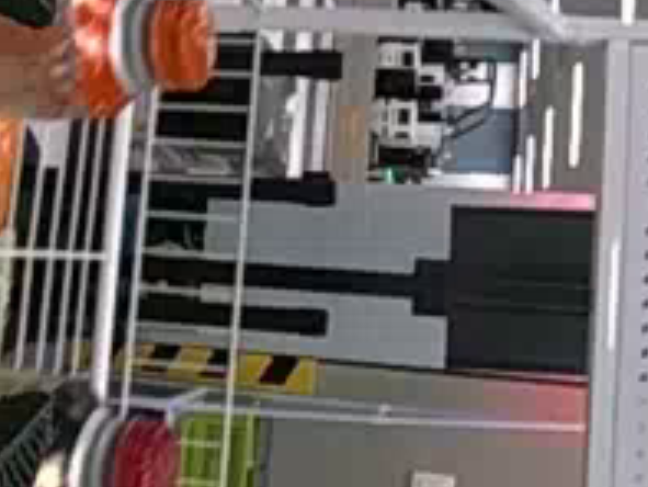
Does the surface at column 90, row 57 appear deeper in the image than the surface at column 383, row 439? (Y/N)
N
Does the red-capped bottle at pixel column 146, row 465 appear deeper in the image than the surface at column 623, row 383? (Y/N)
N
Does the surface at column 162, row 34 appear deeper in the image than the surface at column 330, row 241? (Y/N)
N
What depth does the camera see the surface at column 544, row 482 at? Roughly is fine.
The z-distance from the camera to the surface at column 544, row 482 is 2.0 meters.
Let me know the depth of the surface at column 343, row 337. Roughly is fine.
The surface at column 343, row 337 has a depth from the camera of 2.1 meters.
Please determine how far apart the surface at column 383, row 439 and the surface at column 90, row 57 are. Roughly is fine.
The real-world distance between the surface at column 383, row 439 and the surface at column 90, row 57 is approximately 2.0 meters.
